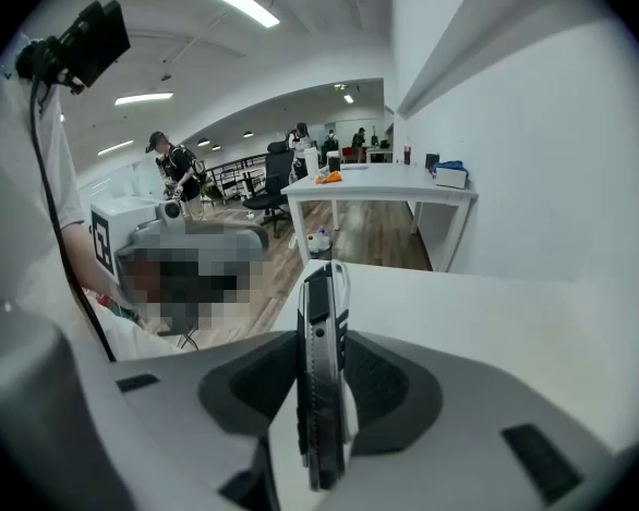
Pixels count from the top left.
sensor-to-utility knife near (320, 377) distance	91 mm
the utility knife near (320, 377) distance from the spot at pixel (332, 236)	1864 mm
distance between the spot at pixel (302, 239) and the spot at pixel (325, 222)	1241 mm
